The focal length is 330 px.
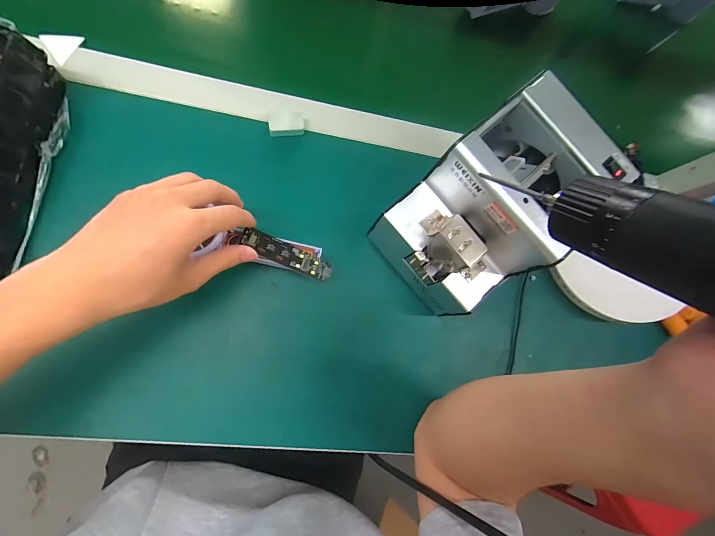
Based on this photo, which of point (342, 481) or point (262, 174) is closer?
point (262, 174)

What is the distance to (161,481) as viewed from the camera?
1.052ft

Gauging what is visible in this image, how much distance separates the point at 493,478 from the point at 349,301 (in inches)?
8.35

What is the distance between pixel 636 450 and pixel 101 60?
539 mm

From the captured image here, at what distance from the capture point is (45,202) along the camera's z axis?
12.78 inches

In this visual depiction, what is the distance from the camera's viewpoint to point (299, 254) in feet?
1.08

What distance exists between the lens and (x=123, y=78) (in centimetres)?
36.1

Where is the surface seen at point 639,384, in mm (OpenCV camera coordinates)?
(112, 47, 131)

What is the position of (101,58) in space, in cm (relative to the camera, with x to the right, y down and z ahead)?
(-27.9, -22.8, 35.9)

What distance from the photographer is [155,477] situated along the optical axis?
0.32m

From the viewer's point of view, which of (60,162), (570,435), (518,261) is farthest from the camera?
(60,162)

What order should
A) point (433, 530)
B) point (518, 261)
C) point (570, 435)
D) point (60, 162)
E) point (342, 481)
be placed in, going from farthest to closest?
point (342, 481) → point (60, 162) → point (518, 261) → point (433, 530) → point (570, 435)

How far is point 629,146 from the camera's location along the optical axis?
487mm

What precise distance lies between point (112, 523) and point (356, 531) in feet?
0.66

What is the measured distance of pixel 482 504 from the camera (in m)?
0.26

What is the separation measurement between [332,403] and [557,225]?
294 mm

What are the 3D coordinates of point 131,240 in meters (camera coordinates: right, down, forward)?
(-0.153, -0.018, 0.223)

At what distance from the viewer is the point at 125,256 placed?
220 mm

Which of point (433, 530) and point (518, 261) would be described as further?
point (518, 261)

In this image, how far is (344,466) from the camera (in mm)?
498

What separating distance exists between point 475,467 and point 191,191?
0.30m

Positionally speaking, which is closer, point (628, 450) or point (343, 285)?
point (628, 450)

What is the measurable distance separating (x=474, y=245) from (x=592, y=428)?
0.569 feet
